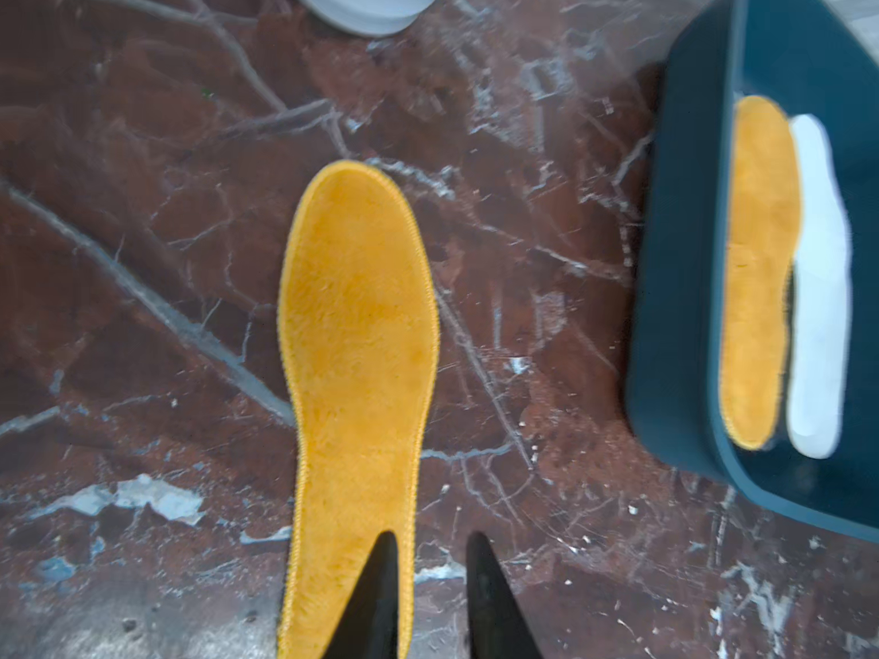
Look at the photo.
1. If the gripper's shell got scuffed by the white insole at column 824, row 252, which side, left or right in the camera's view, would the scuff most likely be on?
Right.
2. For someone standing opposite the camera and facing it, is the white insole at column 824, row 252 to their right or left of the yellow insole at column 357, row 302?
Left.
